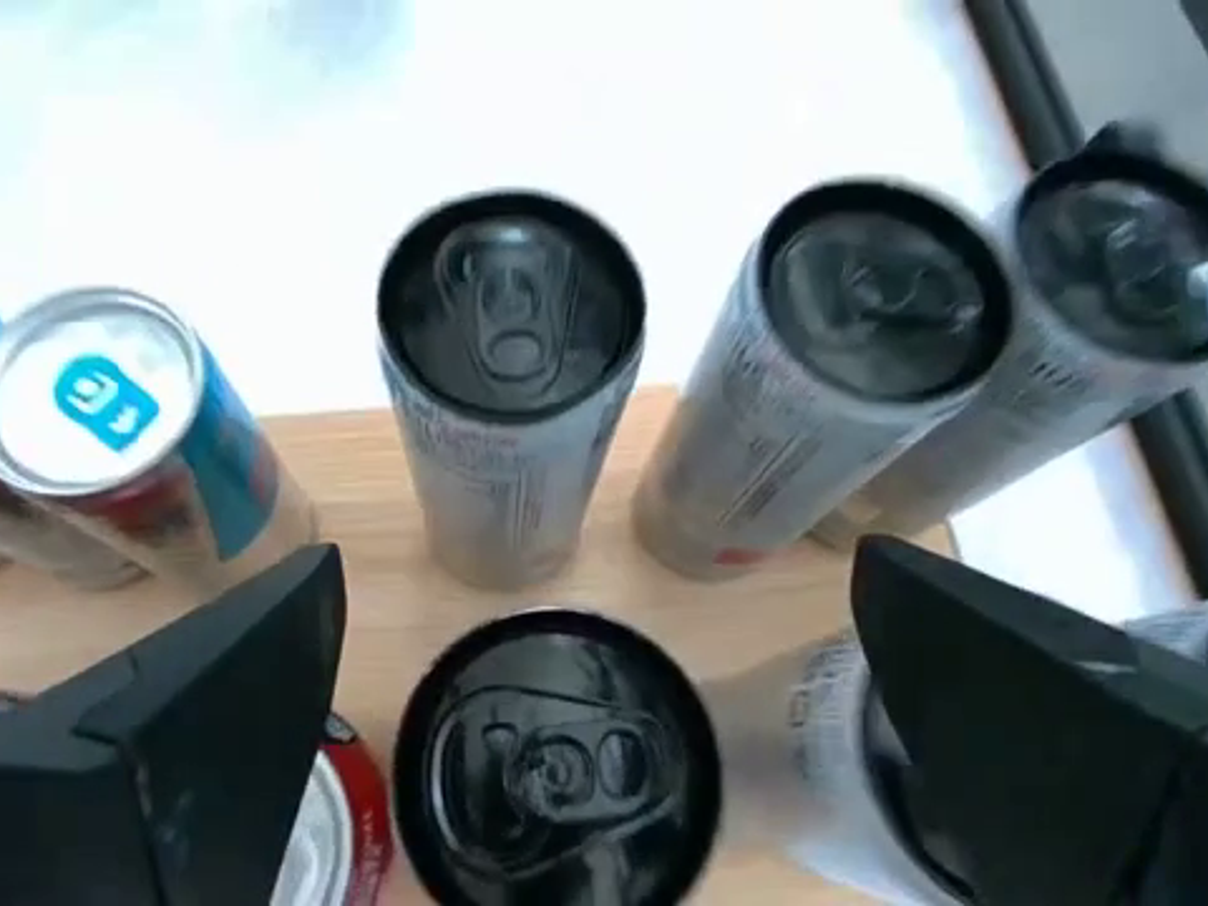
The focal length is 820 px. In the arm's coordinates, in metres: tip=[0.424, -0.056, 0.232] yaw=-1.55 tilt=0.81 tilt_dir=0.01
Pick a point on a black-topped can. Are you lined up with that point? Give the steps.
Black-topped can: pixel (559, 753)
Where the gripper would land, going straight down: (573, 656)
Error right in the picture ≈ -0.003 m
Error up in the picture ≈ -0.017 m
Picture right, in the arm's axes = (cos(yaw), sin(yaw)) = (cos(-1.55), sin(-1.55)) = (0.021, -1.000)
Picture up, in the arm's axes = (-sin(yaw), cos(yaw)) = (1.000, 0.021)
Move = error right × picture right + error up × picture up = -0.003 × (0.021, -1.000) + (-0.017) × (1.000, 0.021) = (-0.017, 0.003) m
Target = tip + move = (0.424, -0.056) + (-0.017, 0.003) = (0.407, -0.053) m
Length of the move = √((-0.017)² + 0.003²) = 0.017 m
Lined up (within 0.02 m)? 0.017 < 0.02, so yes
